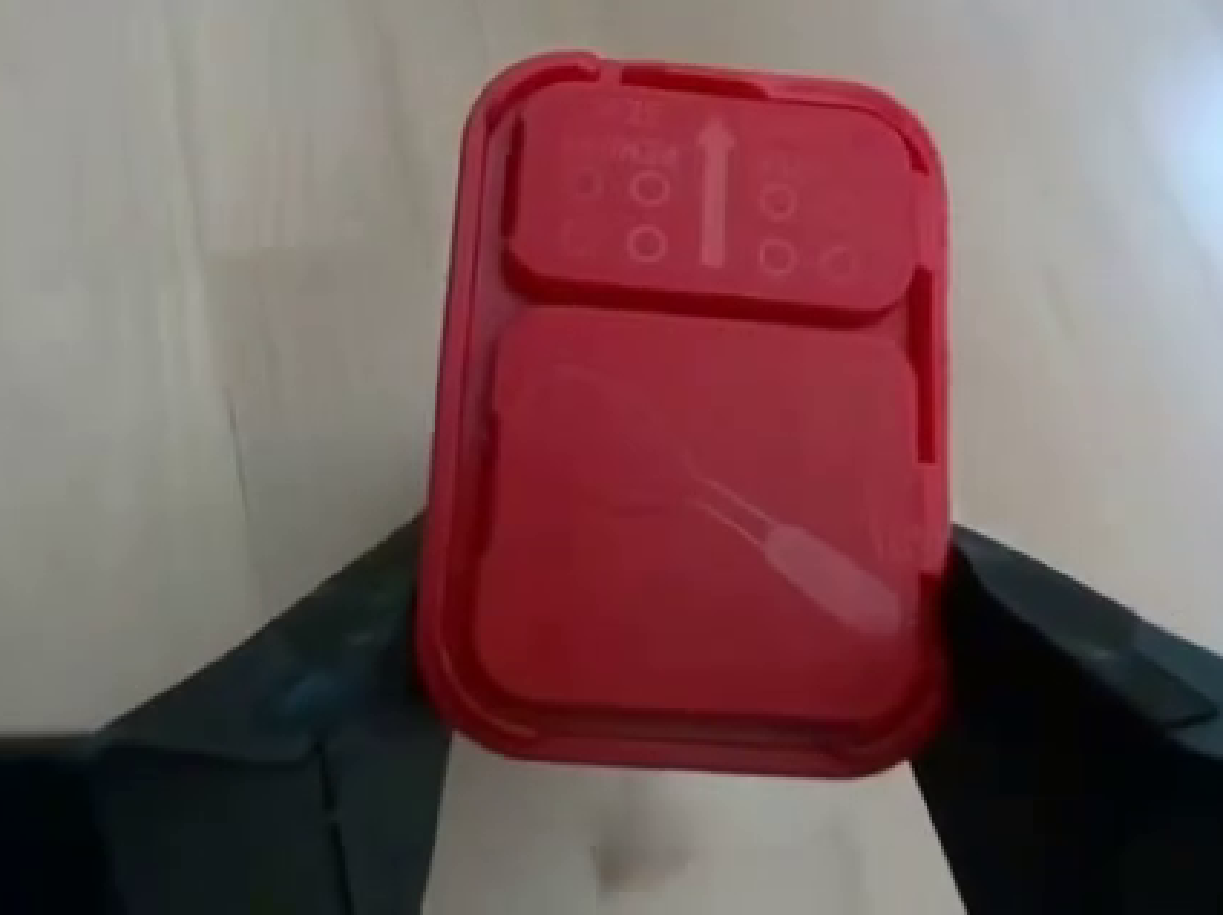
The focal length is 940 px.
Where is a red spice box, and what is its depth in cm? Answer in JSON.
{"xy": [694, 412], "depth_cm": 8.0}
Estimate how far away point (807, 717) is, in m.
0.077
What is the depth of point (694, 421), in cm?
8.0
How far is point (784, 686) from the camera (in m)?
0.077
